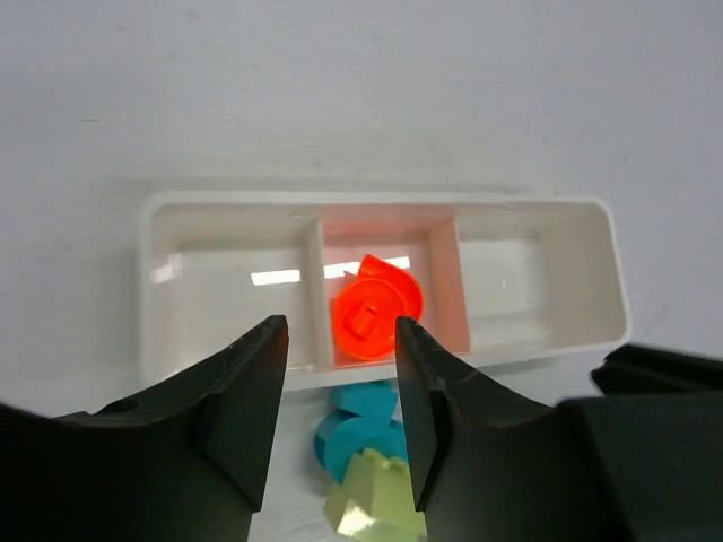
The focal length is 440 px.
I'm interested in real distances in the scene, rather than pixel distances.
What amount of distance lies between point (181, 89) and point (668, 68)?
1.452 ft

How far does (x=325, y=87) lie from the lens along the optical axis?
309 mm

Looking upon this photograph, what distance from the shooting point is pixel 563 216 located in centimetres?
30.4

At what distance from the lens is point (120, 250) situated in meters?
0.252

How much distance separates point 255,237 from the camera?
0.261 meters

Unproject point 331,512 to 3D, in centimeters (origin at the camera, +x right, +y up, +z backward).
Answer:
(-1.7, -12.6, -23.5)

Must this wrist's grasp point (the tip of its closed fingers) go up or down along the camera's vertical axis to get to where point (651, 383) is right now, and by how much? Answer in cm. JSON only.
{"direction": "down", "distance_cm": 2.1}

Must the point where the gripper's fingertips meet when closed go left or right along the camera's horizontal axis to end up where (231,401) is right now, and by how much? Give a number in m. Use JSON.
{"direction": "left", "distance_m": 0.020}

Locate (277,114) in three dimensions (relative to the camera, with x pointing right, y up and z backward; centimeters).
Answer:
(-5.8, 10.9, -29.4)

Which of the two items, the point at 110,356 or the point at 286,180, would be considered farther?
the point at 286,180

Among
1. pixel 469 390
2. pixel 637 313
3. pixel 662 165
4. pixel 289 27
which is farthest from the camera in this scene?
pixel 662 165

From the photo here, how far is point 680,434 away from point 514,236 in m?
0.316

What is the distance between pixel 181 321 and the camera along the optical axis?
0.252m

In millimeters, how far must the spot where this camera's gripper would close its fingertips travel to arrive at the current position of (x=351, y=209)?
106

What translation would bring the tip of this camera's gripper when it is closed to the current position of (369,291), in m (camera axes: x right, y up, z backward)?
(0.009, 0.008, -0.109)

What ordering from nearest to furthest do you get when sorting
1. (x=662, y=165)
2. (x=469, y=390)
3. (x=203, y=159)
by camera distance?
(x=469, y=390), (x=203, y=159), (x=662, y=165)

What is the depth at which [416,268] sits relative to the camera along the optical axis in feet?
0.993

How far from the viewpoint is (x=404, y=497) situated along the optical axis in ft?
0.672

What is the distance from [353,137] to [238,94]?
0.263ft

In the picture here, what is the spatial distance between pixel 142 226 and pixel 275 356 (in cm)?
11.5

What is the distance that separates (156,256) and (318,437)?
0.138m

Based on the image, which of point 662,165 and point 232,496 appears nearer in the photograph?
point 232,496

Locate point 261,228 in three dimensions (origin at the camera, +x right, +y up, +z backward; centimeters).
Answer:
(-5.8, 2.8, -24.9)

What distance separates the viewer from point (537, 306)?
33.1 centimetres

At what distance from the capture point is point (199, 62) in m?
0.284

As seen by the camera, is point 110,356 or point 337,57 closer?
point 110,356

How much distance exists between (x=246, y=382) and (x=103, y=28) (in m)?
0.282
